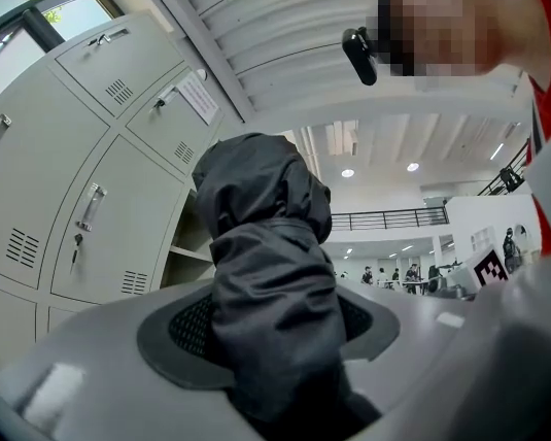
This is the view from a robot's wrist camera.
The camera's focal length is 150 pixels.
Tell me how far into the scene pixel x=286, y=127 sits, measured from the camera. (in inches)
62 inches
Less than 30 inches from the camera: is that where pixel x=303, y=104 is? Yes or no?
no
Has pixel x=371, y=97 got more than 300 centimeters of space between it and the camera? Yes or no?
no
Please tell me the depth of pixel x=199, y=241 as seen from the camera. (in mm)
802 millimeters
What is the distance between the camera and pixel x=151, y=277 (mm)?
370 millimeters
